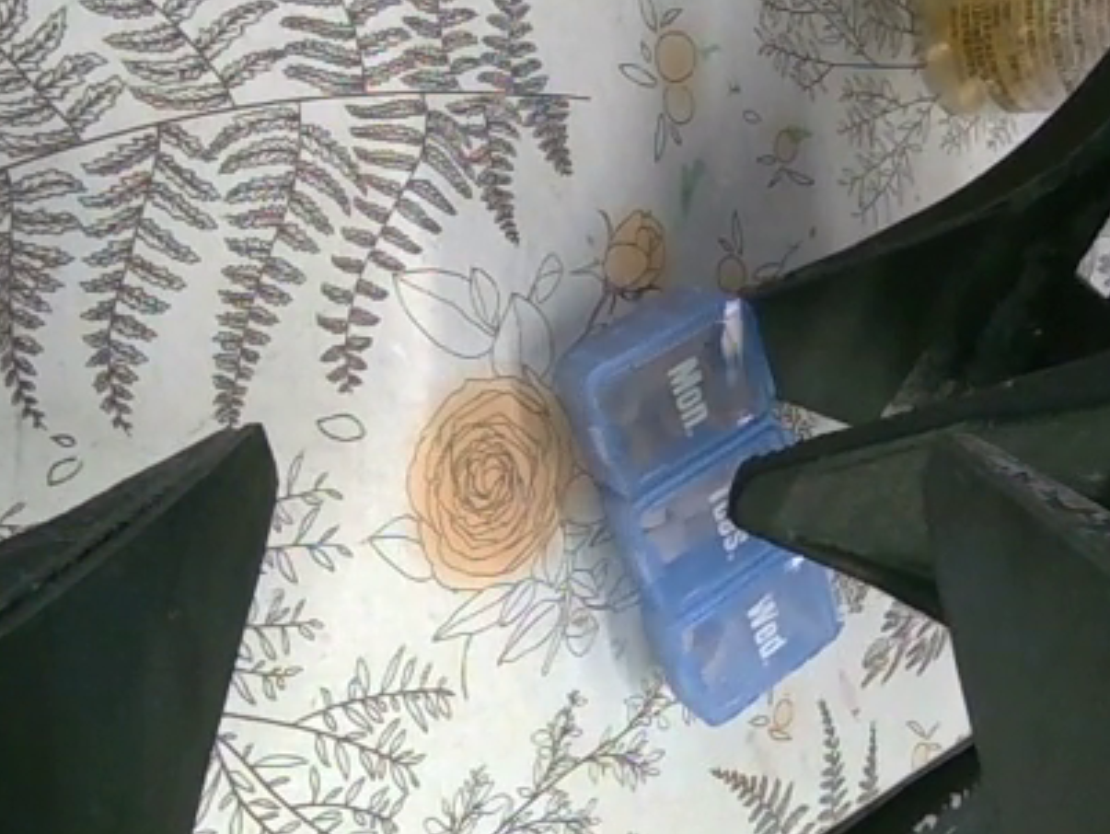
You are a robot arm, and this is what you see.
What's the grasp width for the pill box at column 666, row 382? Looks like 4.2cm.
